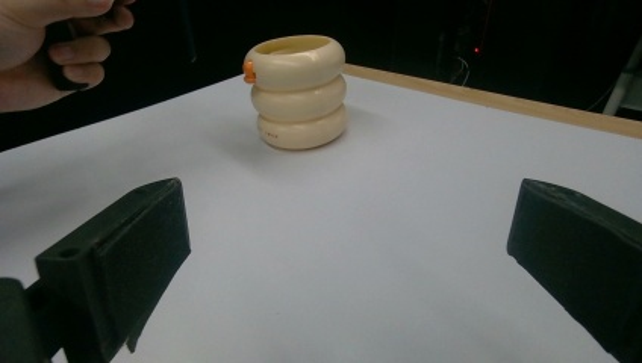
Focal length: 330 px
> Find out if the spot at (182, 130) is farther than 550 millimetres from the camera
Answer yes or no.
no
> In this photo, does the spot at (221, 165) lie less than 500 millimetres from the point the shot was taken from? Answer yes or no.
yes
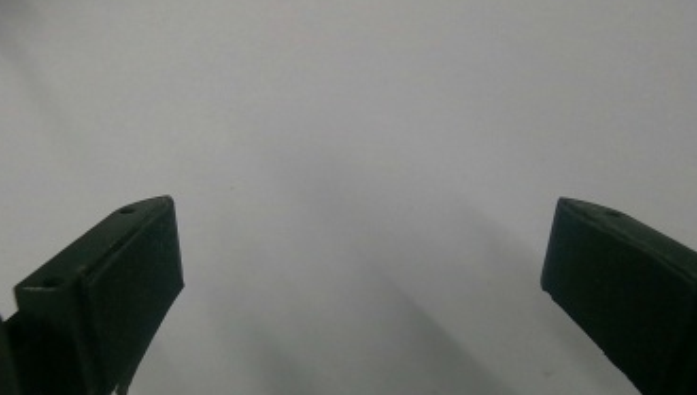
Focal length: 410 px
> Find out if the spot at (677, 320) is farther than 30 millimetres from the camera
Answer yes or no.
yes
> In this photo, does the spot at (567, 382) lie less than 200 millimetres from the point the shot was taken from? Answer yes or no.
yes
